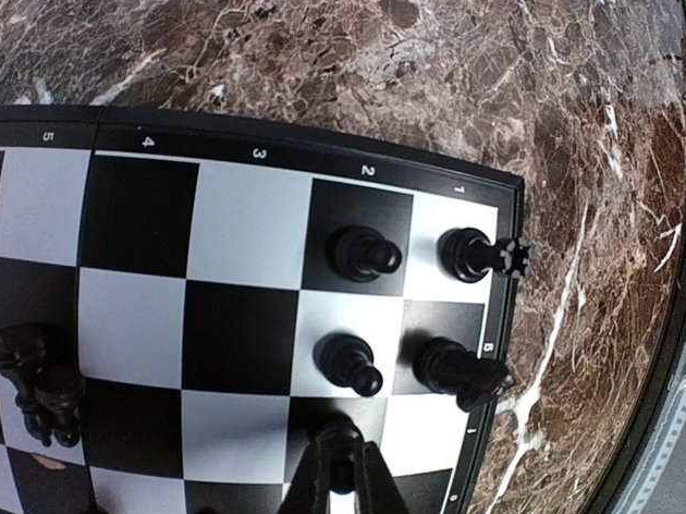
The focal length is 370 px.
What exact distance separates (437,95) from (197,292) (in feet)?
0.361

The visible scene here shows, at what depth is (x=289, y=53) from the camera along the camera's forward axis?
116 mm

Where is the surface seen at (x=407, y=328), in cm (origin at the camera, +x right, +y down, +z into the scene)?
(2.0, 2.2, 11.2)

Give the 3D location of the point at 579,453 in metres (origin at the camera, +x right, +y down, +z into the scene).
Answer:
(0.139, 0.114, 0.167)

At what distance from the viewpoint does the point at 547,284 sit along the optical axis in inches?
5.89

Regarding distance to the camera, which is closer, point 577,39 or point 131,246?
point 131,246

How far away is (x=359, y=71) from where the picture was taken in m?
0.123

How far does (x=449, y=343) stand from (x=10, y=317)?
0.444 ft

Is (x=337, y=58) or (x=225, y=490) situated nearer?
(x=225, y=490)

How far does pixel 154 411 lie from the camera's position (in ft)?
0.301

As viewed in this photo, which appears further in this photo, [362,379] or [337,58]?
[337,58]

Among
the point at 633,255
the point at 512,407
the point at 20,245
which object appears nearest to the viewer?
the point at 20,245

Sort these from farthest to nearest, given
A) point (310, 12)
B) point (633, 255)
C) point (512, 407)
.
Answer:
point (633, 255) > point (512, 407) > point (310, 12)

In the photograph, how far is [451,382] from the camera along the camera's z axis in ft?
0.331

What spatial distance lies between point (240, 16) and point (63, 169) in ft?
0.257

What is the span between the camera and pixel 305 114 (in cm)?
11.8

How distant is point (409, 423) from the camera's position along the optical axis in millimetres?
114

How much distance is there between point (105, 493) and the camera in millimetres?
86

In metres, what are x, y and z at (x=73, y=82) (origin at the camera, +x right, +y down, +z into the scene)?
(-0.092, -0.060, 0.095)

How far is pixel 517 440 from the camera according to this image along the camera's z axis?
0.493 feet

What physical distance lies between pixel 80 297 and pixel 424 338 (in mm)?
103

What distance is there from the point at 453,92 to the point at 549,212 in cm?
6.8
